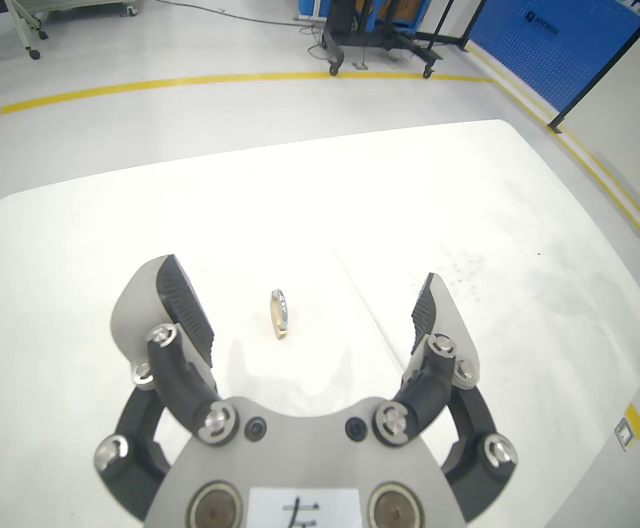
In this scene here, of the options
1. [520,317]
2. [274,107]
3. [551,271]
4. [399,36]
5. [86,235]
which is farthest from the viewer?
[399,36]

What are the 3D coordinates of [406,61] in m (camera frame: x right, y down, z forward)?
(0.915, -1.940, 2.179)

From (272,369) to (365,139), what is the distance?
402 mm

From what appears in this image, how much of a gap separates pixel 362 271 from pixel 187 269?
210 mm

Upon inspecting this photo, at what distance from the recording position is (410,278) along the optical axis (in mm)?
319

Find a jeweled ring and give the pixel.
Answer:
[280,316]

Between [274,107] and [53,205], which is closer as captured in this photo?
[53,205]

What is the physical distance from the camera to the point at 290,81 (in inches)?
67.51

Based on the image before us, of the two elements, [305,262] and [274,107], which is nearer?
[305,262]

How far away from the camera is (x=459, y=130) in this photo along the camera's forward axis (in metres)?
0.506

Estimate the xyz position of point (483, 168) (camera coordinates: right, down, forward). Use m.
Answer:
(0.344, -0.192, 0.461)

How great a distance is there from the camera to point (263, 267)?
286 millimetres

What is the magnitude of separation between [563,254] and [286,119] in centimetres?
156.6

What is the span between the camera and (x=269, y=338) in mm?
255

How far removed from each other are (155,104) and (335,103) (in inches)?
46.15

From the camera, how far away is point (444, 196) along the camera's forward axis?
402mm

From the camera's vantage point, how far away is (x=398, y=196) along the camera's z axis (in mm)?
379

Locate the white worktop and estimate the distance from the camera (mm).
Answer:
[450,200], 399 mm

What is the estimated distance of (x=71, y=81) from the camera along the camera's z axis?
4.472ft
